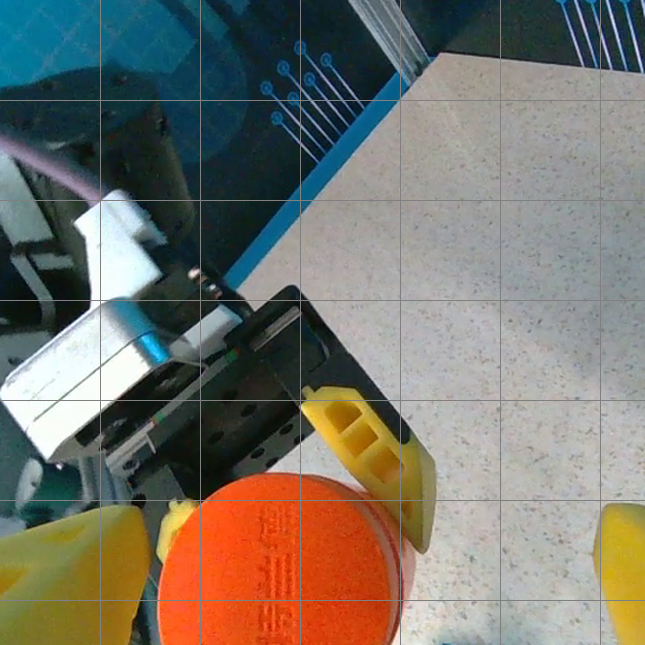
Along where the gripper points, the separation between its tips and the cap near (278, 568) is 1.0 centimetres.
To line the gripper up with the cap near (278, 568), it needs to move 1.9 centimetres left.
